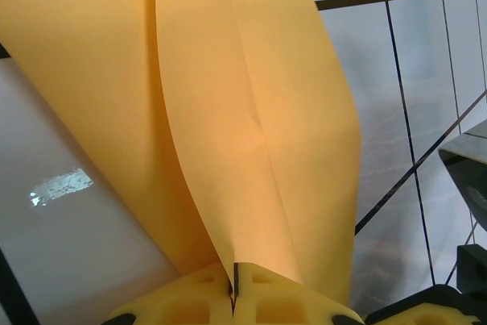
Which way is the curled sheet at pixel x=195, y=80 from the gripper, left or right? Left!
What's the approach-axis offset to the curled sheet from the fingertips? Estimated 0.020 meters.
